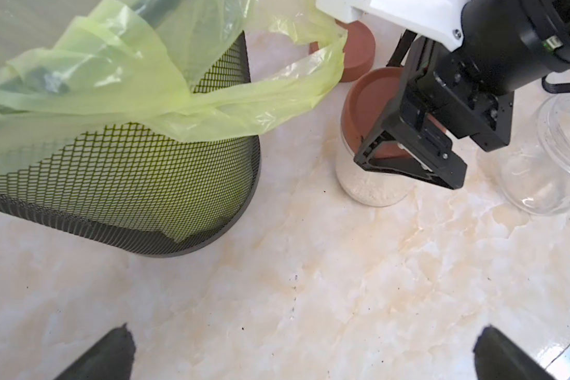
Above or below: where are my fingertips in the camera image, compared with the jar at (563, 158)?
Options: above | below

below

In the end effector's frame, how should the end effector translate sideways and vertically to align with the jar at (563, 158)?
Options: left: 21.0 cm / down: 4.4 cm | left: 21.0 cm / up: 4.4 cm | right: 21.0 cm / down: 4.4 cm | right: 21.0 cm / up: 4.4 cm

right: 21.0 cm / down: 4.4 cm

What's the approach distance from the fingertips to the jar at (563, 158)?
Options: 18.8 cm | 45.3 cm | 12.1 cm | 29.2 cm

18.8 cm

